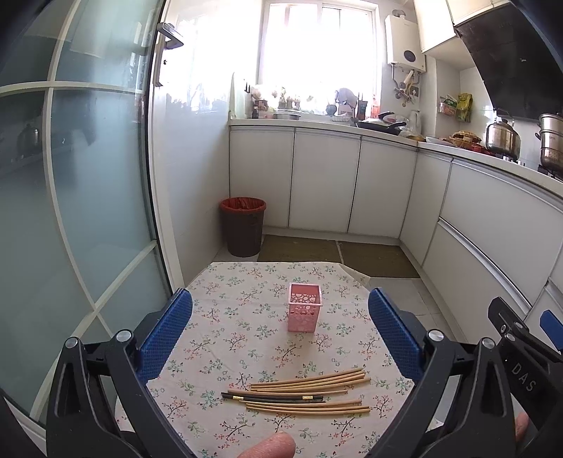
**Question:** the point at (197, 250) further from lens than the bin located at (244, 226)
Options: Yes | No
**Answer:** No

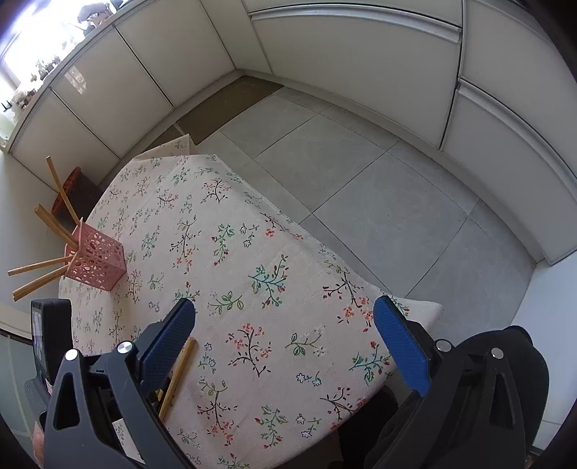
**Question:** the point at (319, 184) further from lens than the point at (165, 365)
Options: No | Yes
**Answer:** Yes

